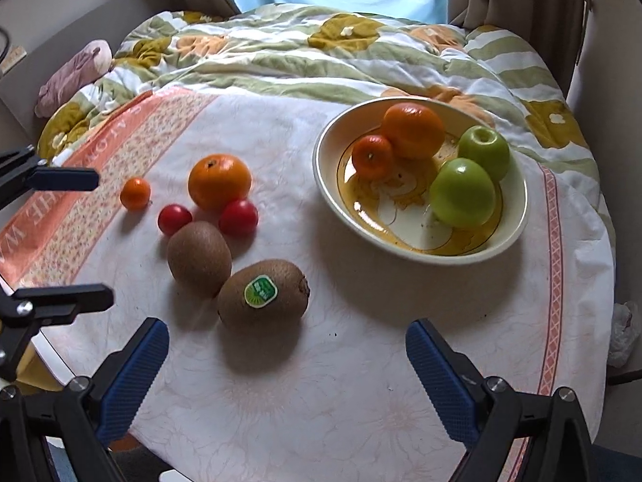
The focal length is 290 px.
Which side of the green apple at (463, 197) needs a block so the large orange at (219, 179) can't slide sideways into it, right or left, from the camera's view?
left
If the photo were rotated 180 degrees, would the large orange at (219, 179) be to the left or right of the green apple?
right
